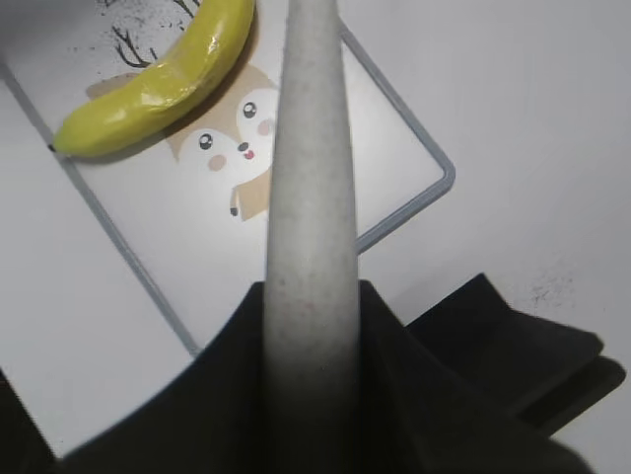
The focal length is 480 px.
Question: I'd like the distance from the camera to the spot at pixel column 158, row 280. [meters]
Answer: 0.344 meters.

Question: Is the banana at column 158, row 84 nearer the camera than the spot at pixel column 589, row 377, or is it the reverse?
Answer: The spot at pixel column 589, row 377.

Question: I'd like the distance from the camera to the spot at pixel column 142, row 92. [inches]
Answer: 12.6 inches.

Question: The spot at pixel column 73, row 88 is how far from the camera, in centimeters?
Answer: 35.6 centimeters.

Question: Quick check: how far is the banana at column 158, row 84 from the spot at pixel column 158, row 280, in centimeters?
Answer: 13.5 centimeters.

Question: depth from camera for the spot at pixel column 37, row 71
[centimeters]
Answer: 35.9 centimeters.

